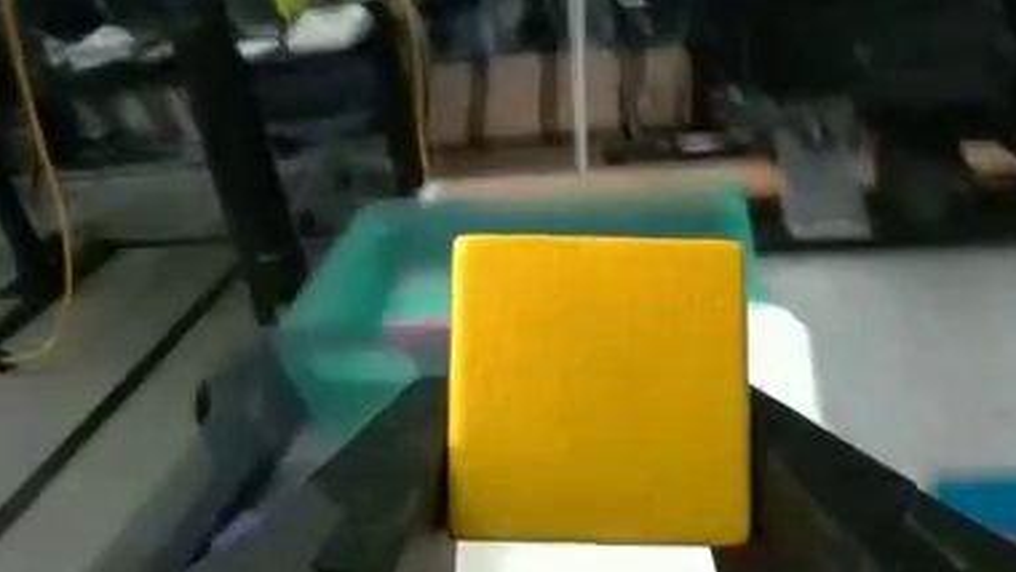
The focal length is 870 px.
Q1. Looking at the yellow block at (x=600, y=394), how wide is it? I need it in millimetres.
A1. That'd be about 30 millimetres.

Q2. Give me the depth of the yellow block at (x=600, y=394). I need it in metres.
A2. Estimated at 0.086 metres.

